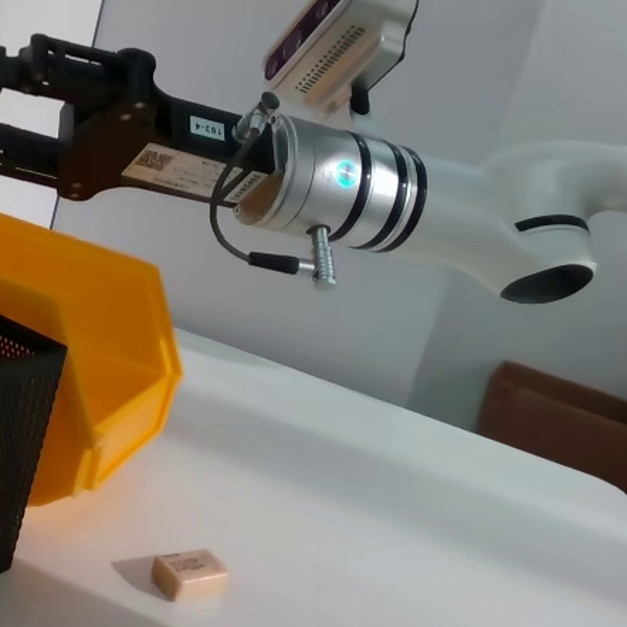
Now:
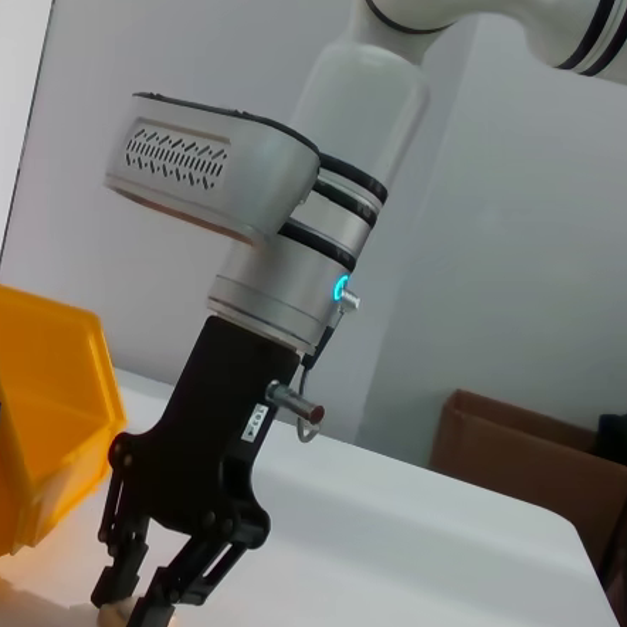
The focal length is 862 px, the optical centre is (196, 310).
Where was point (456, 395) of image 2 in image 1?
[503, 366]
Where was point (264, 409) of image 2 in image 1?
moved
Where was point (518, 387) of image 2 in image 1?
[569, 360]
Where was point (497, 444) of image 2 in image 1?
[544, 417]
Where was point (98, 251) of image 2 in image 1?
[153, 207]
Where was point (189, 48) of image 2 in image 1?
[252, 0]
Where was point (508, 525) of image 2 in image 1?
[562, 494]
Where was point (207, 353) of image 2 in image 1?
moved
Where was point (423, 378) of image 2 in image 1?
[471, 347]
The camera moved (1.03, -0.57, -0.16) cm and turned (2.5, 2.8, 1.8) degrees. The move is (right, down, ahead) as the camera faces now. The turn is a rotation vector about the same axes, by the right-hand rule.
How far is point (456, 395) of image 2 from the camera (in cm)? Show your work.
Same point in image 1: (503, 366)
Lens distortion: small
Corrected for the turn = (503, 366) rotated by (-2.5, -2.8, -1.8) degrees = (459, 394)
Disparity in x = 459 - 456 = 3 px, too small to triangulate
Estimated depth: about 275.9 cm
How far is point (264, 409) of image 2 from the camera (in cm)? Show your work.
Same point in image 1: it moved, so can't triangulate
Estimated depth: about 38.7 cm
